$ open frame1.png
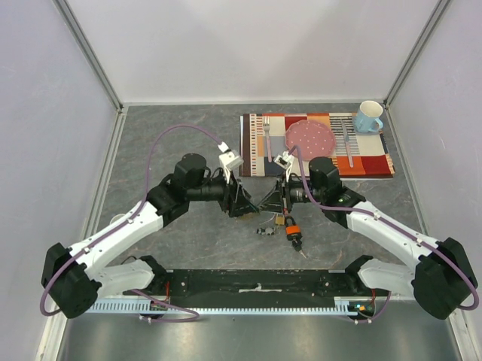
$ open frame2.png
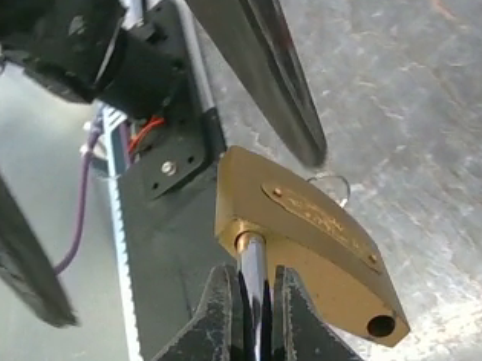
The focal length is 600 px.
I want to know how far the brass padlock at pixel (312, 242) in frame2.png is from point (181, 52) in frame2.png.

385 mm

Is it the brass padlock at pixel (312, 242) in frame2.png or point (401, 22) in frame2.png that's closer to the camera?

The brass padlock at pixel (312, 242) in frame2.png

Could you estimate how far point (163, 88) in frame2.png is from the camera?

495 mm

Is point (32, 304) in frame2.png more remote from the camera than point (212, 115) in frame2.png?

No

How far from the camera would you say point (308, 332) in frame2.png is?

100 mm

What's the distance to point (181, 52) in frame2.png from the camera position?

523 mm

